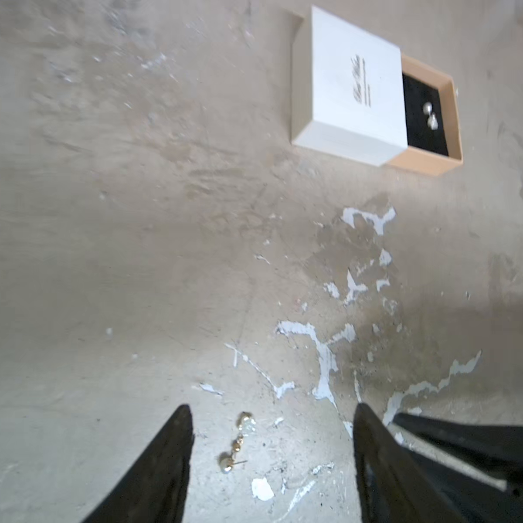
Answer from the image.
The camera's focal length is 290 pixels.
Question: What left-right and up-down translation of the end effector aligns it with the box at (348, 68), leaving depth alone, in m? Use signs: + is right and up.
Answer: (+0.056, +0.108)

Question: What's the depth of the box at (348, 68) in this frame, in m?
Answer: 0.231

